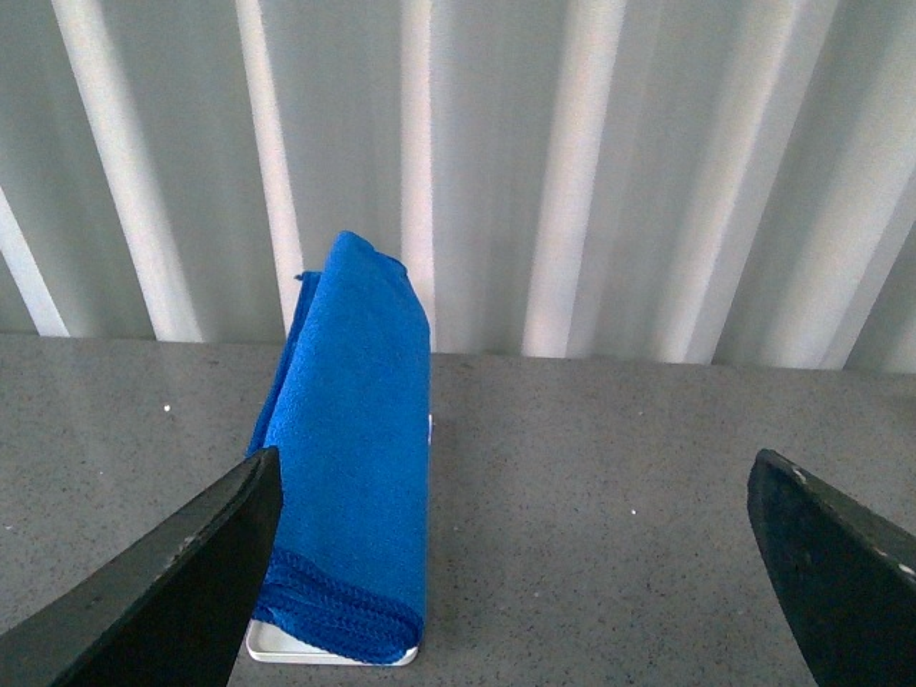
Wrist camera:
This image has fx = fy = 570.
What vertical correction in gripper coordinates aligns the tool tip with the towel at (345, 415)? down by 4.8 in
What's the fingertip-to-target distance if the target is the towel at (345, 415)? about 9.1 in
